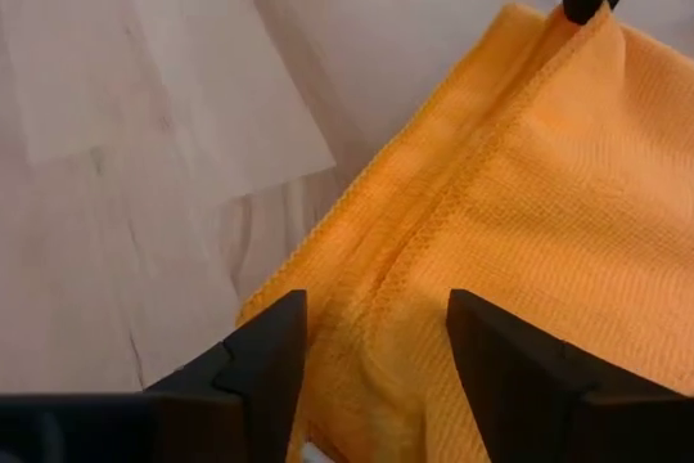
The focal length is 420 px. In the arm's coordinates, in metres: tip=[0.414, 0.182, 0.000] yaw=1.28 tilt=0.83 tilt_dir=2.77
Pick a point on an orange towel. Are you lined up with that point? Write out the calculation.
Orange towel: at (558, 194)
Where the gripper would land if it went straight down: (387, 305)
Offset right in the picture ≈ 0.050 m
Offset up in the picture ≈ 0.032 m
Picture right, in the arm's axes = (cos(yaw), sin(yaw)) = (cos(1.28), sin(1.28)) = (0.287, 0.958)
Picture up, in the arm's axes = (-sin(yaw), cos(yaw)) = (-0.958, 0.287)
Move = offset right · picture right + offset up · picture up = 0.050 · (0.287, 0.958) + 0.032 · (-0.958, 0.287) = (-0.016, 0.057) m
New position = tip + move = (0.414, 0.182) + (-0.016, 0.057) = (0.398, 0.239) m
Length of the move = √((-0.016)² + 0.057²) = 0.059 m
Lined up (within 0.02 m)? 0.059 ≥ 0.02, so no
